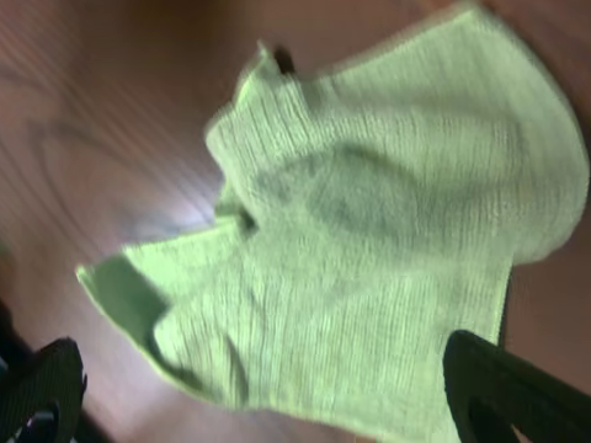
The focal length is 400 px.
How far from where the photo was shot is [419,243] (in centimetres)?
21.6

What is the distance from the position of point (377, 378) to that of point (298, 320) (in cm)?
6.0

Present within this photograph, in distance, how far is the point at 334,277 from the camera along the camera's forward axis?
0.223m

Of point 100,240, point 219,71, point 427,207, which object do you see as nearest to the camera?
point 427,207

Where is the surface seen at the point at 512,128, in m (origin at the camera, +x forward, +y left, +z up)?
(0.226, -0.116, 0.050)

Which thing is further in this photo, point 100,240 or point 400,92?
point 100,240

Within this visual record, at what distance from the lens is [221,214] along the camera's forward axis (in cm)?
26.0

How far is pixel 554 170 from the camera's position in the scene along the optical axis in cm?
22.1

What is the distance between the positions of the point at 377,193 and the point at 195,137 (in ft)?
0.429

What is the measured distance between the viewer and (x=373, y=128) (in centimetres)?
23.7

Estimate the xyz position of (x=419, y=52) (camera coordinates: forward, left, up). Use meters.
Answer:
(0.235, -0.070, 0.097)

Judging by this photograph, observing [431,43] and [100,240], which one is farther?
[100,240]

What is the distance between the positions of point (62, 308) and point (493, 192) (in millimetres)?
323

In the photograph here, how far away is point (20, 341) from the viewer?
32.8cm

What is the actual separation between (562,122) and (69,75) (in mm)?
326

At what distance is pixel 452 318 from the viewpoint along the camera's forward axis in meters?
0.243

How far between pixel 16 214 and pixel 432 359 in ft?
1.111

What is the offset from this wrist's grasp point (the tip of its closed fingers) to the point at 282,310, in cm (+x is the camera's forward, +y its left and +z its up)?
(15.2, -0.2, -2.0)

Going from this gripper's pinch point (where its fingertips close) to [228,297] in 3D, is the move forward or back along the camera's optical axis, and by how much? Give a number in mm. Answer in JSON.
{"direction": "forward", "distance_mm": 143}

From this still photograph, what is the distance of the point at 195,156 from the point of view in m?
0.273

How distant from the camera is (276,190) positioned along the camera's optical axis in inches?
9.02

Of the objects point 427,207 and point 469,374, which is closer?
point 469,374

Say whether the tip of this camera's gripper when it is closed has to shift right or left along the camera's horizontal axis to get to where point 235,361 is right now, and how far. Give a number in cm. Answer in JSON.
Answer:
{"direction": "left", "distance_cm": 3.0}

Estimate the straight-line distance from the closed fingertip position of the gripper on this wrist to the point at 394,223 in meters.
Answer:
0.142

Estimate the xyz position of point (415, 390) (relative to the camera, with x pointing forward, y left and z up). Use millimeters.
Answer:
(251, -72, -103)

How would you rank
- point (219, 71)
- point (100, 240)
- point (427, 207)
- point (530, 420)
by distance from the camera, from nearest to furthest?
point (530, 420) → point (427, 207) → point (219, 71) → point (100, 240)

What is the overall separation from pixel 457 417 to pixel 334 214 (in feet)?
0.435
